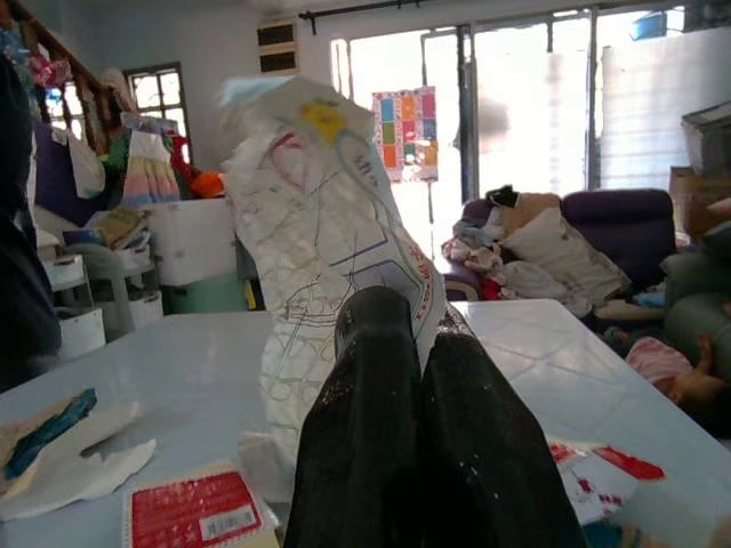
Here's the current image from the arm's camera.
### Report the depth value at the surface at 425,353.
roughly 76 millimeters

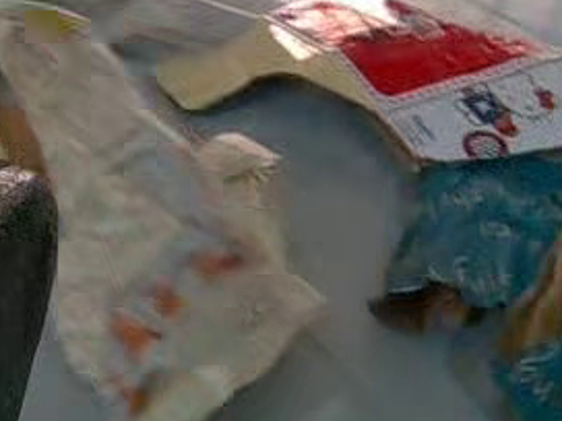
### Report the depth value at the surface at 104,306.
roughly 203 millimeters

